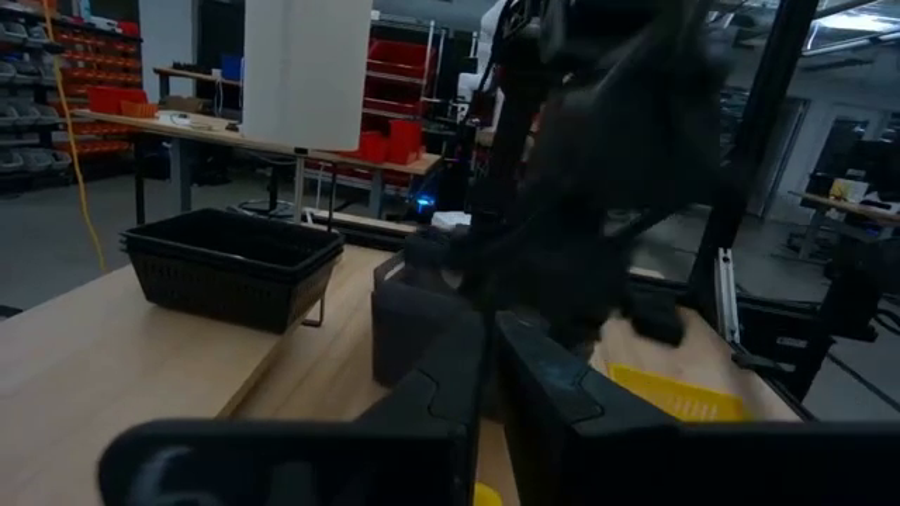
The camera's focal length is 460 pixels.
Distance from the jaw tips to the black basket at (232, 267) along the approach axis?
about 24.6 cm
find the forward offset of the yellow basket at (692, 402) from the fingertips along the tool axis
about 22.9 cm
Which way, and how far, should the hand shift sideways to be centered on the yellow basket at (692, 402)?
right by 19.6 cm
Relative to my gripper, is the black basket at (232, 267) on the left or the right?
left
